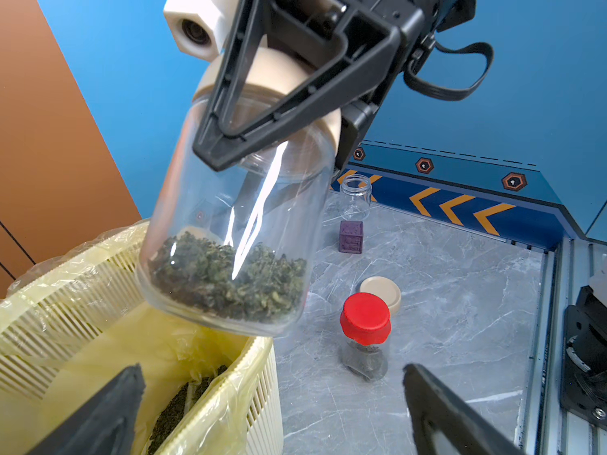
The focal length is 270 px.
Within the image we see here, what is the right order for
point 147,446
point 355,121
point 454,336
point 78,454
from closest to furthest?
point 78,454
point 355,121
point 147,446
point 454,336

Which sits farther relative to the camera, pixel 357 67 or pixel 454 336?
pixel 454 336

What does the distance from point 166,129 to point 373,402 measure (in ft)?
2.09

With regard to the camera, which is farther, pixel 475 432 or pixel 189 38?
pixel 189 38

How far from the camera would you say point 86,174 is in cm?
47.7

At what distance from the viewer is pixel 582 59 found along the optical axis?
0.53 metres

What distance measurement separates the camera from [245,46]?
0.10 m

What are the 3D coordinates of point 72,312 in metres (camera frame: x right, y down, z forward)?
(-0.263, 0.091, 0.284)

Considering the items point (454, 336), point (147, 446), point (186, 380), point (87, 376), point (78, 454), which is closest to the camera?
point (78, 454)

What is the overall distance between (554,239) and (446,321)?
374 mm

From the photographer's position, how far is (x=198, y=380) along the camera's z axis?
44.0 centimetres

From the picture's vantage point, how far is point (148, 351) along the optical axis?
0.36 meters

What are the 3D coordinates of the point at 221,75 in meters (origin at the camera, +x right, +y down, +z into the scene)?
(-0.032, -0.055, 0.102)

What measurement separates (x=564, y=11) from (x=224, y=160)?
70.3 cm

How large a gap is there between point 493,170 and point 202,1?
737 millimetres

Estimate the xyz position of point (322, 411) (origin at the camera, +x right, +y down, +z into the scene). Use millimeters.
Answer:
(27, 270, 435)

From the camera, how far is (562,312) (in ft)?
1.79

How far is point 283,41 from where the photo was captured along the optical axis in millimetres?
113

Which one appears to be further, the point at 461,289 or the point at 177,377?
the point at 461,289

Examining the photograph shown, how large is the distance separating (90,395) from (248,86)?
401mm

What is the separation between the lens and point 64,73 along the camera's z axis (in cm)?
41.1

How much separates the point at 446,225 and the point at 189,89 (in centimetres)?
70.4

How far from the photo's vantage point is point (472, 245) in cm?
68.7
